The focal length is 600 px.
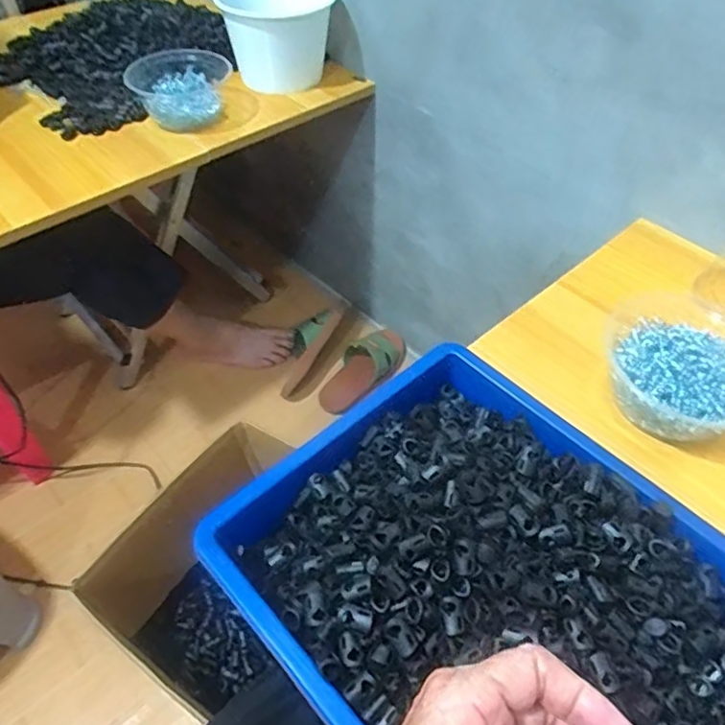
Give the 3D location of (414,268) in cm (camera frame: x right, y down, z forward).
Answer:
(9.5, -17.2, 109.5)

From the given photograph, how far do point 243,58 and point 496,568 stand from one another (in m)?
0.789

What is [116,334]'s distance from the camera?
1.024 m

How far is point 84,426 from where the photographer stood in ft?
3.613

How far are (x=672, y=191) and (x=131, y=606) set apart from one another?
0.786m

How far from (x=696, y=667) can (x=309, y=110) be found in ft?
2.583

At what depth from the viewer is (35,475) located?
3.318 feet

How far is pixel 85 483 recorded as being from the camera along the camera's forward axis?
40.20 inches

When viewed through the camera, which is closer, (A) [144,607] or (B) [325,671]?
(B) [325,671]

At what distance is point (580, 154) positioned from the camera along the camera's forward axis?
704 millimetres

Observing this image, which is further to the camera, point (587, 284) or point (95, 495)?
point (95, 495)

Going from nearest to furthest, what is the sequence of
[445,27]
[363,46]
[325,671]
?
1. [325,671]
2. [445,27]
3. [363,46]

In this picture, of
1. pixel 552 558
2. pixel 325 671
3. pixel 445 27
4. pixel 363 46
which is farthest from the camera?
pixel 363 46

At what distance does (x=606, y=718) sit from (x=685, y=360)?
12.25 inches

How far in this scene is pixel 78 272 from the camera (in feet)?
2.701

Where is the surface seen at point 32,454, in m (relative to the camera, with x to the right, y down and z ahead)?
(-0.592, 0.164, 1.076)

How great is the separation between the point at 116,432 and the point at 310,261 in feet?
1.704

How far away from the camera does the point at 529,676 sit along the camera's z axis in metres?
0.262

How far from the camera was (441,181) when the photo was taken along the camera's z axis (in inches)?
35.87

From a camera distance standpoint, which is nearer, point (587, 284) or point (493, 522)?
point (493, 522)

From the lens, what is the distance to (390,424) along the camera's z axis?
437 mm

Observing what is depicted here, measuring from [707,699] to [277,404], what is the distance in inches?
34.98

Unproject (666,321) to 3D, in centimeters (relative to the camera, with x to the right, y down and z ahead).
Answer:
(26.4, -3.5, 52.0)
